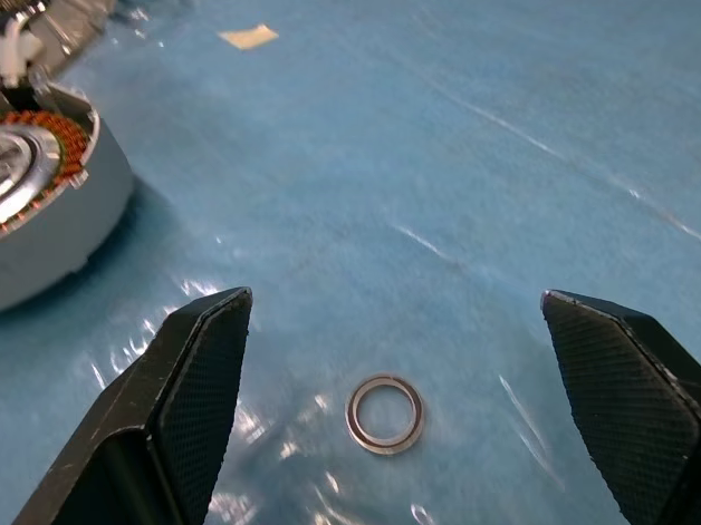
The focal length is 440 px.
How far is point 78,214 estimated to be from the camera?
0.140 meters

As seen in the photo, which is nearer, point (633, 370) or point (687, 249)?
point (633, 370)

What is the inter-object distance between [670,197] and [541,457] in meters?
0.111

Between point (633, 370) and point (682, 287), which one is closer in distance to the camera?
point (633, 370)

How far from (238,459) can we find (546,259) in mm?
112

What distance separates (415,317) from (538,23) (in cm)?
20.7

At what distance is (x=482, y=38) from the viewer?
0.241 m

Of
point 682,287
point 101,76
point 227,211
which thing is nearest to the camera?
point 682,287

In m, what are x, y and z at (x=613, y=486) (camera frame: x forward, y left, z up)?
(0.076, -0.045, -0.038)

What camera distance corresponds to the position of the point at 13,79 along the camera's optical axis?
16.6 cm

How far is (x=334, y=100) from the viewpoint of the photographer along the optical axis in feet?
0.700

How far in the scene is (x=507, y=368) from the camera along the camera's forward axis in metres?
0.124

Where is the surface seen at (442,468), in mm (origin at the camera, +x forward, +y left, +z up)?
(109, -23, -51)

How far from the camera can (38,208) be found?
0.427 ft

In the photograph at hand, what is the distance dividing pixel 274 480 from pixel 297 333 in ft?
0.137

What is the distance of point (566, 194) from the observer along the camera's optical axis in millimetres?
164

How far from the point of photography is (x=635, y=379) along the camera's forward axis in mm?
70
